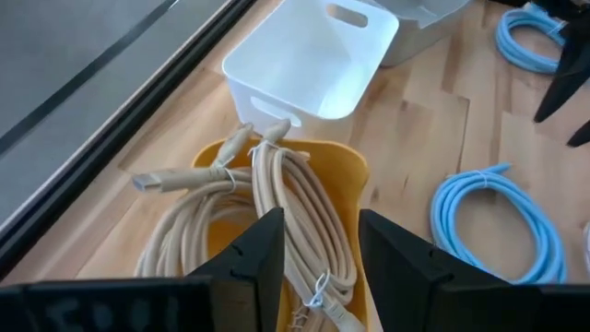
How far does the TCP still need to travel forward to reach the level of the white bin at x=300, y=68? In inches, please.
about 13.3 inches

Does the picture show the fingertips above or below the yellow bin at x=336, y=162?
below

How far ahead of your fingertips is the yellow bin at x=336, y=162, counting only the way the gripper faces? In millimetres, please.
about 158 millimetres

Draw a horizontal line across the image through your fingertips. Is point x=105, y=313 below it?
yes

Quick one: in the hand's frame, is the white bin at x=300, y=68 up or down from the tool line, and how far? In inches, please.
1.8 inches up

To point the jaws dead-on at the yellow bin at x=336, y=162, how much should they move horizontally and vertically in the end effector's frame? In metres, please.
0.024 metres right, 0.031 metres down

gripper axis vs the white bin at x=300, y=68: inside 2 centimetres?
no

